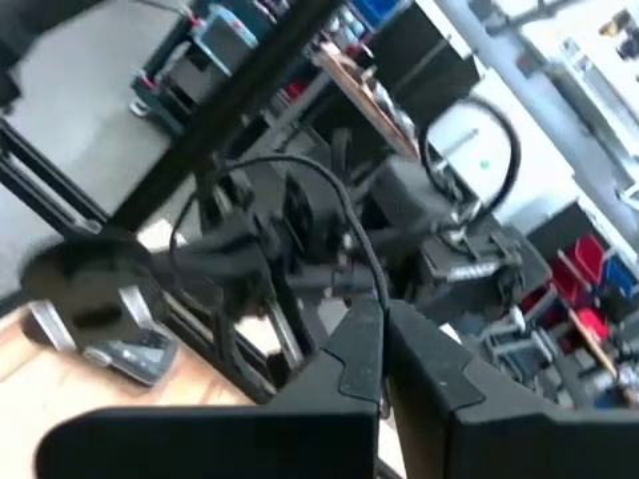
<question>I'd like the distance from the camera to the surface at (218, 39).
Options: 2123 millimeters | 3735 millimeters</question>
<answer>2123 millimeters</answer>
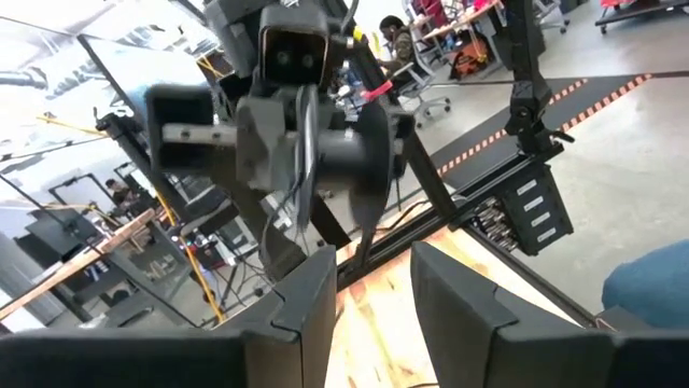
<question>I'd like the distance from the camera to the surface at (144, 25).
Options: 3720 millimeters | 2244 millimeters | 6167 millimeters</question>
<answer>3720 millimeters</answer>
